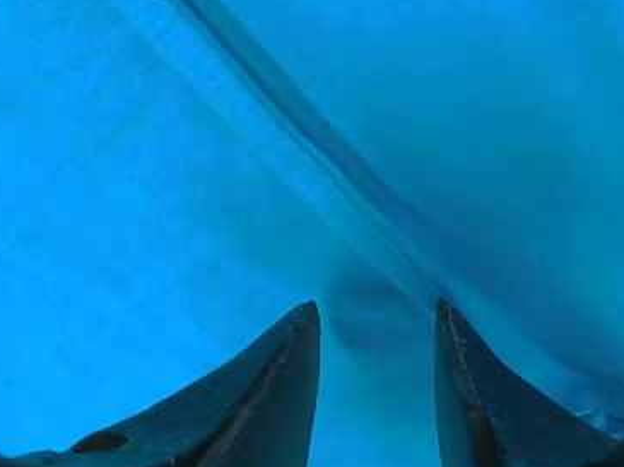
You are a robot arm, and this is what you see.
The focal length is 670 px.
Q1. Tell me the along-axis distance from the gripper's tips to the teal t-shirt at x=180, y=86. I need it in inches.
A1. around 1.1 in

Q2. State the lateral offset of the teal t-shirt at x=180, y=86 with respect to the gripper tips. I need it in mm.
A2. left by 39 mm

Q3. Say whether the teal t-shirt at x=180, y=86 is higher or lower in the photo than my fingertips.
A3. higher

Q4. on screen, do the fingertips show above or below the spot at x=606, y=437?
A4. above

